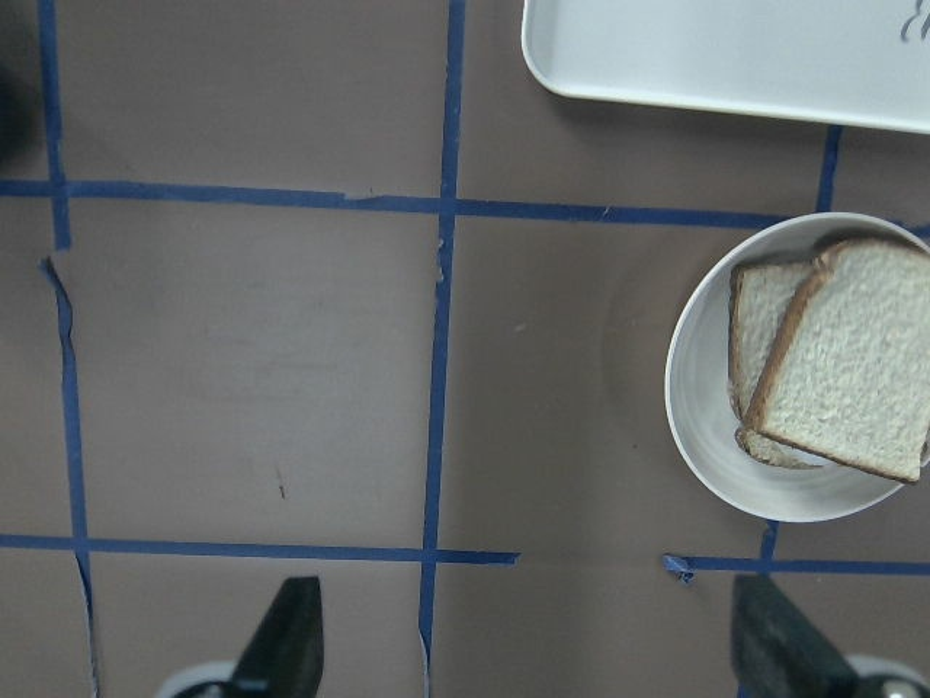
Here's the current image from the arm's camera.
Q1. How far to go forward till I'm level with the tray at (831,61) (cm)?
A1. Roughly 27.2cm

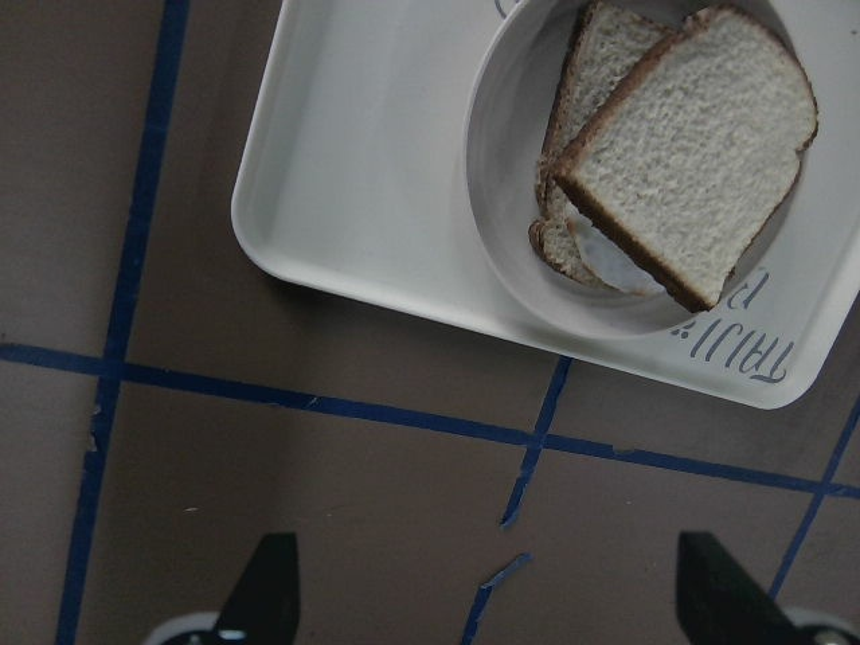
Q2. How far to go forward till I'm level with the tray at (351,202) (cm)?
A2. Roughly 16.2cm

